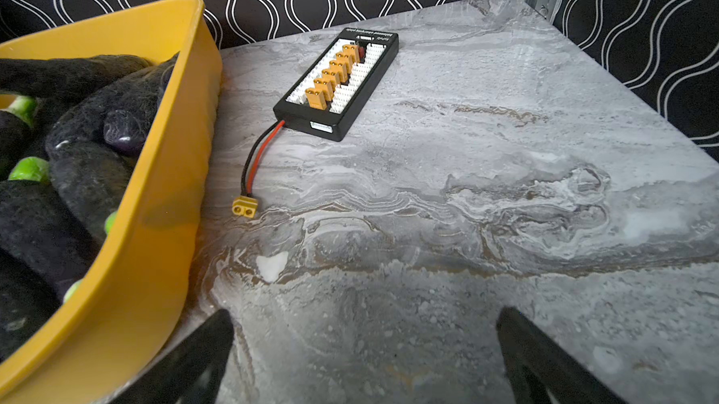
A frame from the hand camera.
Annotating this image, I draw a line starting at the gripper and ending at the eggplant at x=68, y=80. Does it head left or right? Left.
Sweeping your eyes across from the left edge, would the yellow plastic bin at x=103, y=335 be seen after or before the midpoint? Before.
